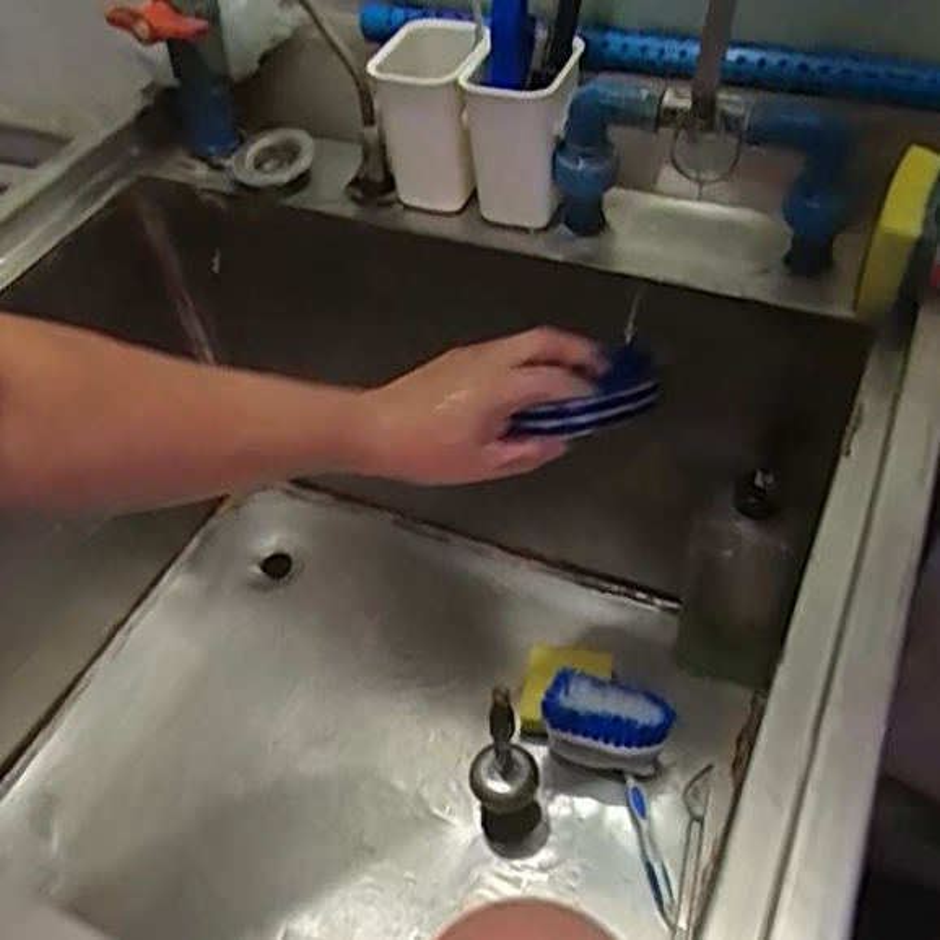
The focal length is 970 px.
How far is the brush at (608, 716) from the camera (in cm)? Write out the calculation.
Edges: (541, 703), (668, 740)
Real size across the line of sight ≈ 11.5 cm
Size in the image = √((668 − 541)² + (740 − 703)²) = 132 px
Depth = focal length × real size / size in the image = 970 × 11.5 / 132 = 84.5 cm
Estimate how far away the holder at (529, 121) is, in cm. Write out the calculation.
Edges: (574, 36), (541, 228)
Real size across the line of sight ≈ 14.5 cm
Size in the image = √((574 − 541)² + (228 − 36)²) = 195 px
Depth = focal length × real size / size in the image = 970 × 14.5 / 195 = 72.1 cm
